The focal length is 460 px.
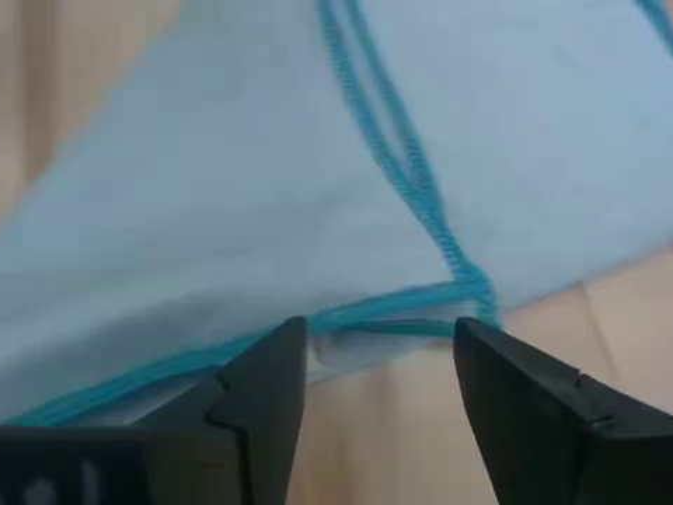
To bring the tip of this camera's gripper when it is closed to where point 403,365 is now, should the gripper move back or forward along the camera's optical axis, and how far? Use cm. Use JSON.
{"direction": "forward", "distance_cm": 3.2}

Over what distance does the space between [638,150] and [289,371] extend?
0.561ft

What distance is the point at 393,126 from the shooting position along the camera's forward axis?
0.168m

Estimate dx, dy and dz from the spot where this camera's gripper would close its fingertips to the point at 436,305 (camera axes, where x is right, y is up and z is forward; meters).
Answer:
(0.021, 0.003, 0.035)

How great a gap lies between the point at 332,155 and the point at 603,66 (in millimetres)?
129

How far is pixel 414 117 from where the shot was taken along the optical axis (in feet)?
0.560

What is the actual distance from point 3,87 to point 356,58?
0.123 metres

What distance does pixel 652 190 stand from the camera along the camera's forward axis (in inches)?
6.97

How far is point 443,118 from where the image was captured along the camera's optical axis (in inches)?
6.79

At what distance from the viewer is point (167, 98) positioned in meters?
0.158

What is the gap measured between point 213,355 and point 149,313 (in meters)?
0.022

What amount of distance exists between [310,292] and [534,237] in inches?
3.28

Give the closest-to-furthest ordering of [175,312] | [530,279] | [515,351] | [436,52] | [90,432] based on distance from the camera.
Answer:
1. [90,432]
2. [515,351]
3. [175,312]
4. [530,279]
5. [436,52]

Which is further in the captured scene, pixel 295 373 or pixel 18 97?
pixel 18 97

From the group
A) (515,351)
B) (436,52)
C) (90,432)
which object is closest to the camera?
(90,432)

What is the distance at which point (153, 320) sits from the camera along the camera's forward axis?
0.131 metres

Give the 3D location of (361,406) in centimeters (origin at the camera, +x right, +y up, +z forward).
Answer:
(0.7, -4.6, 13.5)

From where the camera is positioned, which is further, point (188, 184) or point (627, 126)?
point (627, 126)

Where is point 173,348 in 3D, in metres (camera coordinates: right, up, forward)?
(-0.047, -0.028, 0.132)

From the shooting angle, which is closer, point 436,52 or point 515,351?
point 515,351

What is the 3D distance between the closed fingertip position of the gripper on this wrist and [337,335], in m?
0.033

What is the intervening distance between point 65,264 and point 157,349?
0.126 feet

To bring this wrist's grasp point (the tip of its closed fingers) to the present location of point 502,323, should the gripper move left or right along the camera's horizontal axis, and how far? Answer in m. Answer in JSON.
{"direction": "right", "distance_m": 0.044}

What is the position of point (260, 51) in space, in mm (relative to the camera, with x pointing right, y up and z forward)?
(-29, 75, 170)

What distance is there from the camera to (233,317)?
0.135m

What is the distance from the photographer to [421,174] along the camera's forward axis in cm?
16.3

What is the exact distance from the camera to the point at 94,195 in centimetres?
14.3
